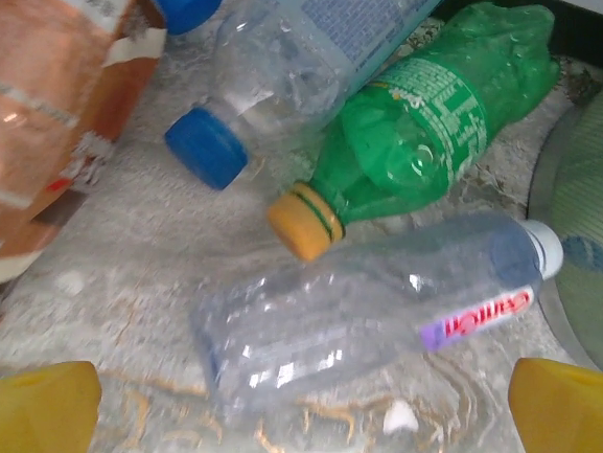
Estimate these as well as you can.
**Question:** After rotating the image 180 degrees, does the purple label at x=437, y=335 appear to the left of the orange cap at x=306, y=221?
**Answer:** yes

**Question:** Should the gripper head right in the camera's view if it wants to get sideways closer to the brown-labelled bottle at x=42, y=114?
**Answer:** no

**Question:** Would a gripper entering from the left border of the photo reach the brown-labelled bottle at x=42, y=114 sooner than one entering from the right border?
**Answer:** yes

**Question:** Which side edge of the image, right or left, would the purple label at x=437, y=335 reach first if pushed sideways along the shortest route out?
**Answer:** right

